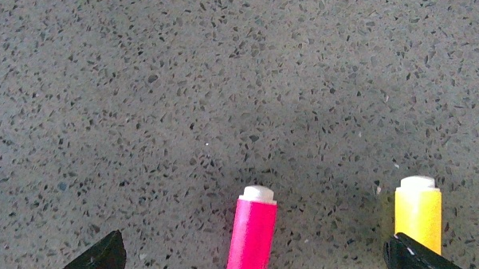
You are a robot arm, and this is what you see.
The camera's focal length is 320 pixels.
Question: Consider two statements: the pink pen seen at (x=257, y=206) is to the right of the yellow marker seen at (x=418, y=216), and the pink pen seen at (x=257, y=206) is to the left of the yellow marker seen at (x=418, y=216). Which statement holds, the second claim or the first claim?
Answer: the second claim

Question: If the column index for the yellow marker seen at (x=418, y=216) were accidentally copied from the pink pen seen at (x=257, y=206), would it be too large or too small, with columns numbered left to right?
Answer: too small

